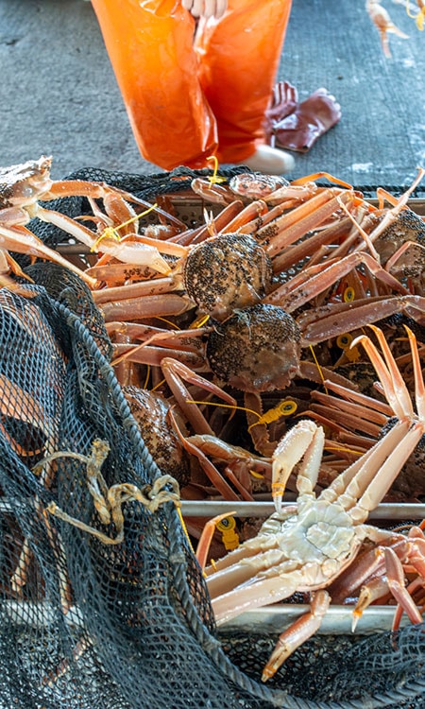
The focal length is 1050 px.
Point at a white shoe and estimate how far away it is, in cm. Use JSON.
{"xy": [269, 161], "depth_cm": 271.4}
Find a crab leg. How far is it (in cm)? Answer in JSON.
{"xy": [326, 280], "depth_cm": 153.8}
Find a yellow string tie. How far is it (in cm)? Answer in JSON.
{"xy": [114, 230], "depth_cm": 147.8}
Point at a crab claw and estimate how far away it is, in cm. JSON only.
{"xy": [292, 455], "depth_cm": 118.7}
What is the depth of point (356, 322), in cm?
153.2
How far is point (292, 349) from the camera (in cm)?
147.6
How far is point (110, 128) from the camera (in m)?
2.99
